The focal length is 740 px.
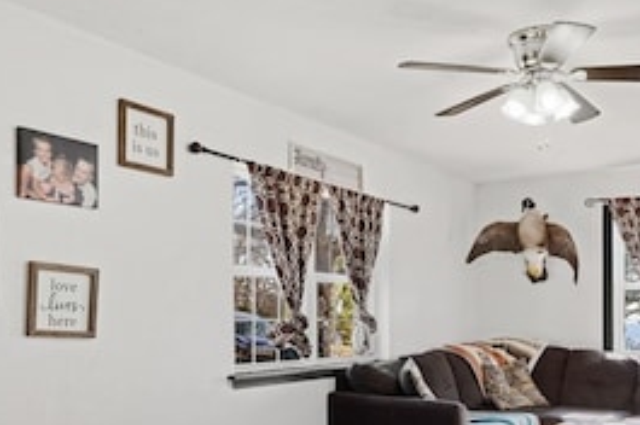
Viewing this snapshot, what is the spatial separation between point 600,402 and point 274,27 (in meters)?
3.67

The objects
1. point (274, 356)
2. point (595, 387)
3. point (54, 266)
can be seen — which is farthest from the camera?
point (595, 387)

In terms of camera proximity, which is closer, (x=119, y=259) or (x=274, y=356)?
(x=119, y=259)

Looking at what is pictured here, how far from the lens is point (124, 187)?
3429 mm

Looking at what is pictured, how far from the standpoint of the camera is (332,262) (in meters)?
4.79

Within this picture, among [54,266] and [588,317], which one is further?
[588,317]

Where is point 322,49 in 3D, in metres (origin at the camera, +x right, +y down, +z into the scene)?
(0.03, -0.69, 3.42)

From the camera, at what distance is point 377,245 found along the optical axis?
5044 mm

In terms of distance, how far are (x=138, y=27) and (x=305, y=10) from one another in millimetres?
732

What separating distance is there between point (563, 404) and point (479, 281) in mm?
1368

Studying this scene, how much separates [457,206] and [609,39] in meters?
3.07

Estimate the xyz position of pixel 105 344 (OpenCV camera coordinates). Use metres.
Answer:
(-0.91, 0.58, 3.23)

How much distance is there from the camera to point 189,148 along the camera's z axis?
377cm

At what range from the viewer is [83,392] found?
3109 mm

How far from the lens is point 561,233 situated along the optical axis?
5842 mm

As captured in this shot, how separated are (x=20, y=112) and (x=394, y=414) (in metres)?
2.48

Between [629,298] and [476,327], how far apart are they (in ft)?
4.23

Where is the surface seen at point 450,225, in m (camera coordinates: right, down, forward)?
(1.07, 0.13, 5.98)

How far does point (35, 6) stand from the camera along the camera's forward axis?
3113 millimetres

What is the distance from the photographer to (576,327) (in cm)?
571

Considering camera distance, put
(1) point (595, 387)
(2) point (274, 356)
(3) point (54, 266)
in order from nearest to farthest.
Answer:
(3) point (54, 266) → (2) point (274, 356) → (1) point (595, 387)

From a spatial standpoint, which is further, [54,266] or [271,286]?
[271,286]

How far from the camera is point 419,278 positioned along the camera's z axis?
5500 millimetres
